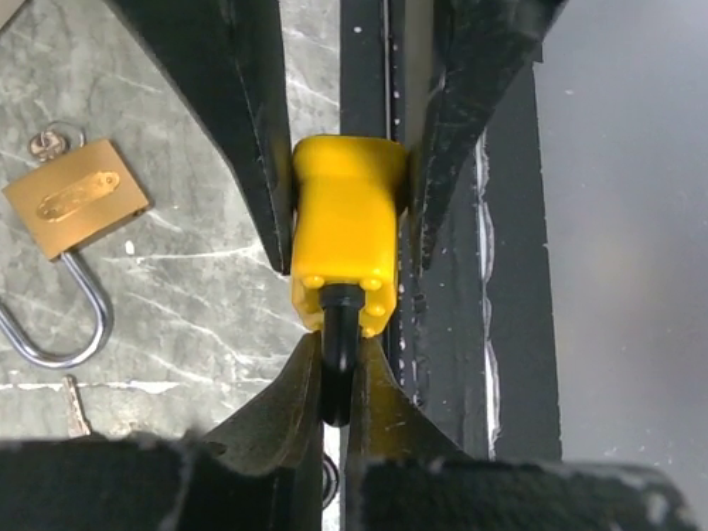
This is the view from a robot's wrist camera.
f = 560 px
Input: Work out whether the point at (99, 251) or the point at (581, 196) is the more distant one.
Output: The point at (581, 196).
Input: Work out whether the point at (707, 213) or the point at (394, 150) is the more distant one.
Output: The point at (707, 213).
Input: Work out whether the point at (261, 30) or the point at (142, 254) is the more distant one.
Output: The point at (142, 254).
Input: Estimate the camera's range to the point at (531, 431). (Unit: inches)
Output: 15.0 inches.
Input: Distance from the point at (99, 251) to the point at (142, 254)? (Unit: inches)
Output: 1.0 inches.
